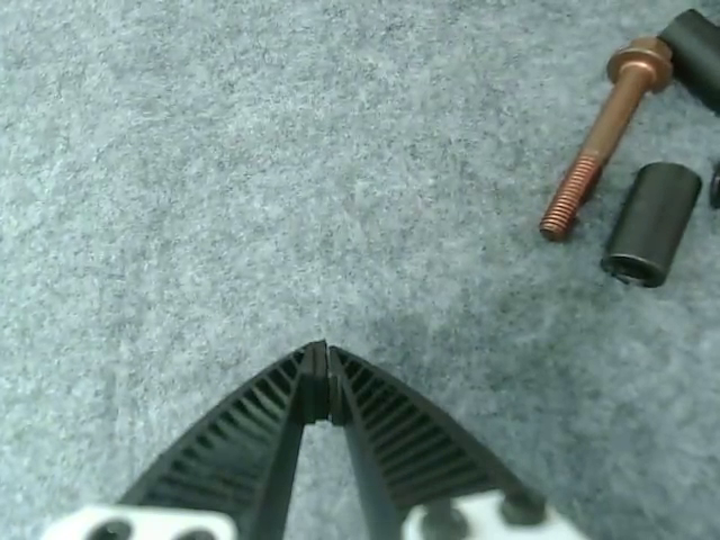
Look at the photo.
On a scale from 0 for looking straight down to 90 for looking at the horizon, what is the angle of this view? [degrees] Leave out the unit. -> 23
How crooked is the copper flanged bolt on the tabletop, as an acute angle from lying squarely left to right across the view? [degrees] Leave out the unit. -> 63
